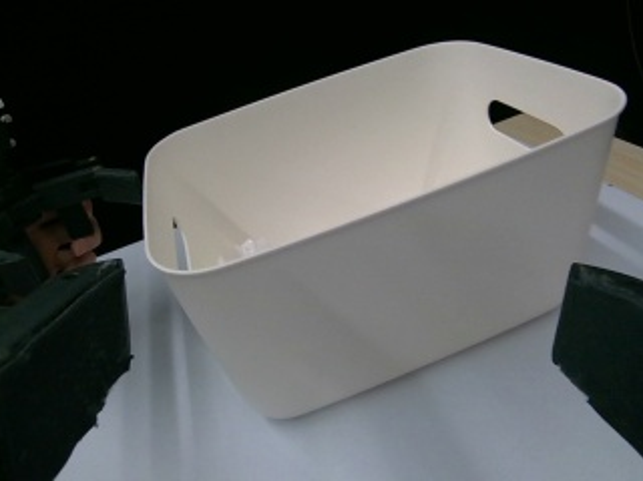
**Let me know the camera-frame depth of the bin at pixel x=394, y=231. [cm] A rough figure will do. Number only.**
21

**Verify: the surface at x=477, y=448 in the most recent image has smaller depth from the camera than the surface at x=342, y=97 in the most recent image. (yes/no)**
Yes

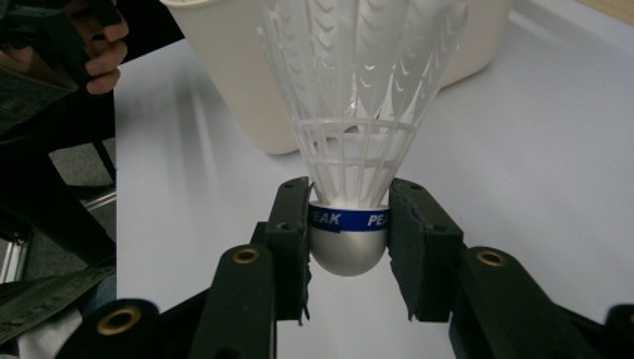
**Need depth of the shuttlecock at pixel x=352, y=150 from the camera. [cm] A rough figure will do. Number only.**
8

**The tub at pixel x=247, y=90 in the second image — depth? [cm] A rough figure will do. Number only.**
22

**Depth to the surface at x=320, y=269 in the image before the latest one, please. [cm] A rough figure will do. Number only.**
21

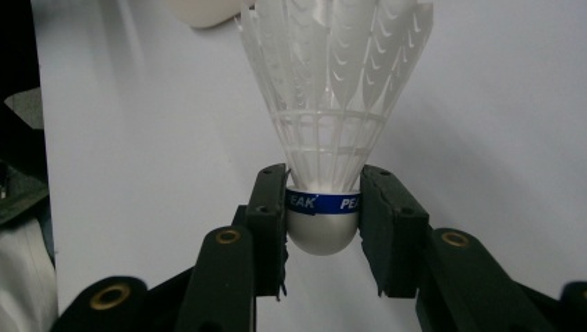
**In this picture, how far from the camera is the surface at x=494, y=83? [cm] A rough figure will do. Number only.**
18

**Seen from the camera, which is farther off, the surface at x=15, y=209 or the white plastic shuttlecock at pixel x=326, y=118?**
surface at x=15, y=209

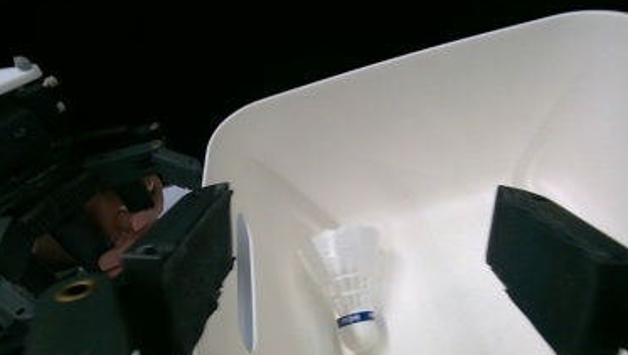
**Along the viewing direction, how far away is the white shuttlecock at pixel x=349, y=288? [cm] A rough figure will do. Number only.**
27

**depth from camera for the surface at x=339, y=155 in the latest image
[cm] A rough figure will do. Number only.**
27

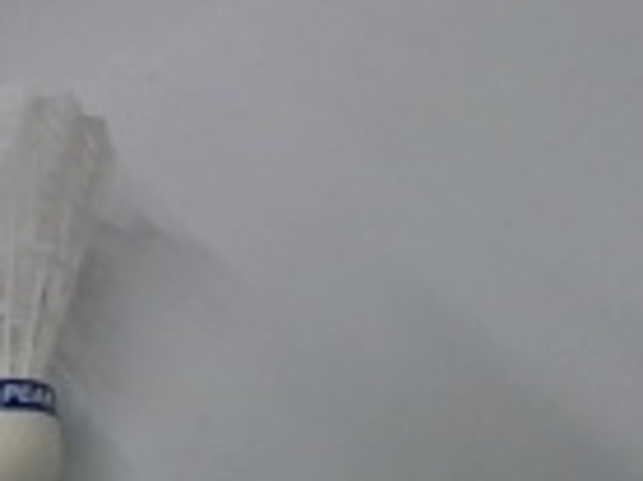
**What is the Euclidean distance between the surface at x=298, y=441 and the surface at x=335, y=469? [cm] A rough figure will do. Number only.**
1

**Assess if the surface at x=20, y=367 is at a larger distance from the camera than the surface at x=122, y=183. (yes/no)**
No

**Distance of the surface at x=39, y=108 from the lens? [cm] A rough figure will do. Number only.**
20

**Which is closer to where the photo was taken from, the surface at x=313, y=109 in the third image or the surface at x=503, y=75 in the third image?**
surface at x=313, y=109 in the third image

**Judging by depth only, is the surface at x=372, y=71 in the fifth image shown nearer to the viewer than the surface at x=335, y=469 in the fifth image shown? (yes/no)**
No

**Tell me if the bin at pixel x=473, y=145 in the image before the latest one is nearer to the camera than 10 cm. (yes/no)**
No

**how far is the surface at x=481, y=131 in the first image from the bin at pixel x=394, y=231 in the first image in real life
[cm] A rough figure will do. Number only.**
20

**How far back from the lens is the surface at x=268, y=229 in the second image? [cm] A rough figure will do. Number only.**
7

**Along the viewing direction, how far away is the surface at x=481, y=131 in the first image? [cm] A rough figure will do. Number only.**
36

